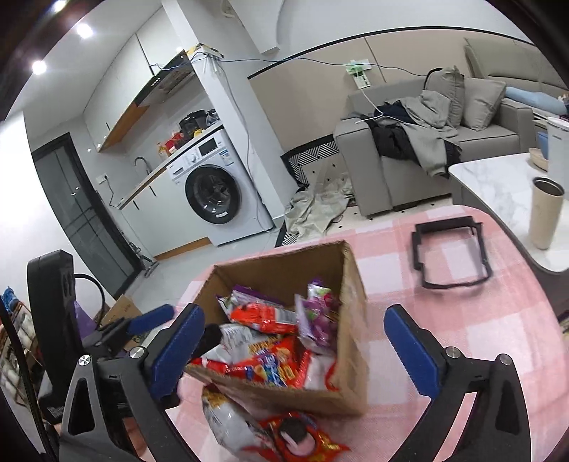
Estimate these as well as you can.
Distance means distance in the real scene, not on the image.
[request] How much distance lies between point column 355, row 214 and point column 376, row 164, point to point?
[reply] 0.51 metres
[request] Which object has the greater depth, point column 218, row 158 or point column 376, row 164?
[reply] point column 218, row 158
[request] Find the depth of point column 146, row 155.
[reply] 2.21 metres
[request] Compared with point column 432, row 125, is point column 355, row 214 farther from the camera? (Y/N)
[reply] Y
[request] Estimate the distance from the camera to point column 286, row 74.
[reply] 1.71 metres
